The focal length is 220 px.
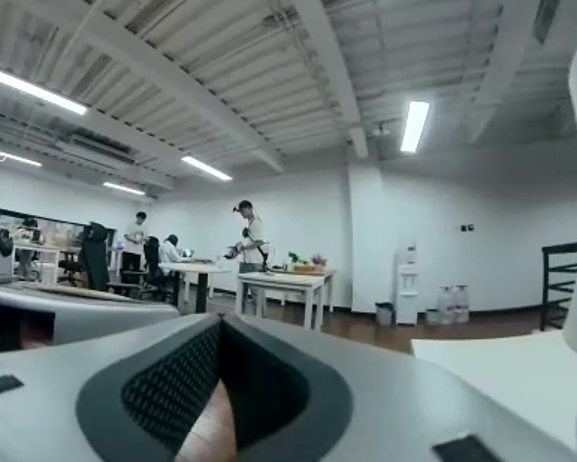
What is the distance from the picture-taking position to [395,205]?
3684 millimetres

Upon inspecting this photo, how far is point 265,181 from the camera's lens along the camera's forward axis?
14.952 ft

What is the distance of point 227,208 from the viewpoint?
15.742ft

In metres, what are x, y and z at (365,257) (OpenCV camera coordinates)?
(1.224, 0.433, 3.711)

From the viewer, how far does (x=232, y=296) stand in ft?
15.020

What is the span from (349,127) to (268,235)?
8.118 feet

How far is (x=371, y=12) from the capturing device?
1.465 metres

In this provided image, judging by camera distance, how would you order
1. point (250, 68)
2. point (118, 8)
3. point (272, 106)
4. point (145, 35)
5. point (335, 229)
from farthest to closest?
point (335, 229)
point (272, 106)
point (250, 68)
point (145, 35)
point (118, 8)

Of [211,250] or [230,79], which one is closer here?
[230,79]

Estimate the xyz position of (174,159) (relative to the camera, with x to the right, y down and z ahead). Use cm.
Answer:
(-215.3, -136.9, 378.0)

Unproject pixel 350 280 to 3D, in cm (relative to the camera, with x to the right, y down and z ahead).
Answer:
(105.2, 82.9, 393.8)

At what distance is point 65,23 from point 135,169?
13.531 ft

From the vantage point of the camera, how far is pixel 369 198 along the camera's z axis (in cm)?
374.0

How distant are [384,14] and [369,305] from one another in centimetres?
367.4

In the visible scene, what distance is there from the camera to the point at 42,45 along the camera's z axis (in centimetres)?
92.0

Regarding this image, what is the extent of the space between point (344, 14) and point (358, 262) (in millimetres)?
3267

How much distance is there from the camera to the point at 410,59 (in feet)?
6.592

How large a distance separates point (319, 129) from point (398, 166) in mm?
1455

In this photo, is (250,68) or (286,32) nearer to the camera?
(286,32)

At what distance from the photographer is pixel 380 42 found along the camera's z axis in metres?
1.808

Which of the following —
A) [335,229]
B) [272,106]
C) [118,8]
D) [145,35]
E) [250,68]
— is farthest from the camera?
[335,229]

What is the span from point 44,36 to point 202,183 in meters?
4.326

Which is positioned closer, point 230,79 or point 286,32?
point 286,32
